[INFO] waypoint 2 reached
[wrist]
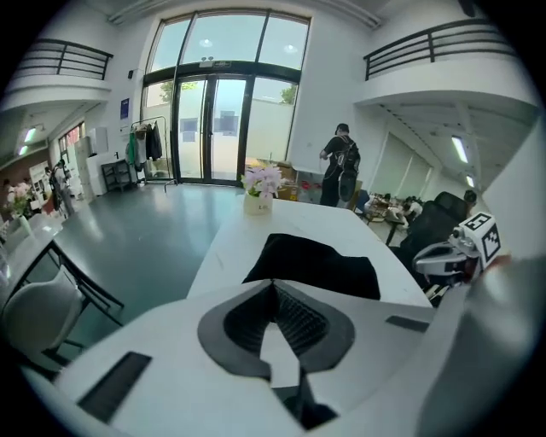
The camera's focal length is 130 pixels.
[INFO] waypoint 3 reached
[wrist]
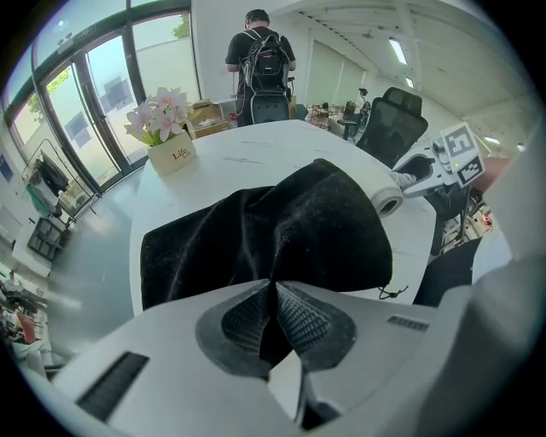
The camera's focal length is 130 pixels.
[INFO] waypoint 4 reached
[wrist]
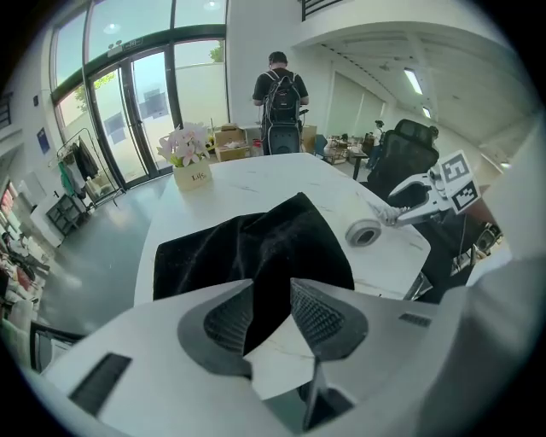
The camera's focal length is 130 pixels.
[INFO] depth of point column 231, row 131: 1.85 m.
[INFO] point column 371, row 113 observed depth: 3.16 m.
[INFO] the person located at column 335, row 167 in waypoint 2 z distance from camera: 1.72 m.
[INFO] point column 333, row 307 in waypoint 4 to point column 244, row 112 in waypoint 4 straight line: 2.85 m.
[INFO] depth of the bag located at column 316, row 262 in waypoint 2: 0.27 m.
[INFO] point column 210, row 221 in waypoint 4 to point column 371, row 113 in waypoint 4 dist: 5.97 m.
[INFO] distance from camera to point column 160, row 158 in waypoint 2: 2.32 m.
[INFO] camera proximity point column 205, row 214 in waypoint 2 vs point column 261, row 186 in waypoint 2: Point column 261, row 186 in waypoint 2.
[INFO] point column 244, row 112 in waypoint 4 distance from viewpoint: 1.99 m.
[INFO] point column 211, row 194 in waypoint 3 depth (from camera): 0.23 m.
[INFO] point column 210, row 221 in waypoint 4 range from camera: 0.28 m.
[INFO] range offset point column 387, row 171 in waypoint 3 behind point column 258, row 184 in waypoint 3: 0.07 m.
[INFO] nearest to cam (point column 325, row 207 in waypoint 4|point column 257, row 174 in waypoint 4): Point column 325, row 207 in waypoint 4.
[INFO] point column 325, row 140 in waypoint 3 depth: 0.41 m.
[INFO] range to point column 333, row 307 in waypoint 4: 0.06 m.
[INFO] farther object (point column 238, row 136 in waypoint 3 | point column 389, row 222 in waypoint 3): Point column 238, row 136 in waypoint 3.
